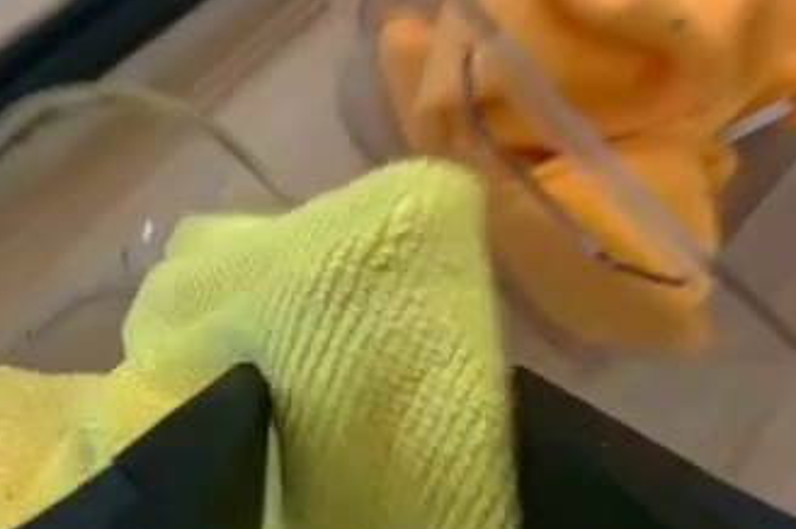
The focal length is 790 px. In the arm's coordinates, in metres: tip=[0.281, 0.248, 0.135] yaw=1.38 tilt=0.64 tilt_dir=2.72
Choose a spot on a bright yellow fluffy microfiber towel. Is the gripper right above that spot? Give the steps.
Bright yellow fluffy microfiber towel: pixel (336, 294)
Where the gripper would land: (388, 406)
Error right in the picture ≈ -0.010 m
Error up in the picture ≈ 0.011 m
Picture right, in the arm's axes = (cos(yaw), sin(yaw)) = (cos(1.38), sin(1.38)) = (0.190, 0.982)
Picture up, in the arm's axes = (-sin(yaw), cos(yaw)) = (-0.982, 0.190)
Move = error right * picture right + error up * picture up = -0.010 * (0.190, 0.982) + 0.011 * (-0.982, 0.190) = (-0.013, -0.008) m
Goal = tip + move = (0.281, 0.248) + (-0.013, -0.008) = (0.268, 0.240) m
Length of the move = sqrt((-0.013)^2 + (-0.008)^2) = 0.015 m
Lined up (within 0.02 m)? 0.015 < 0.02, so yes
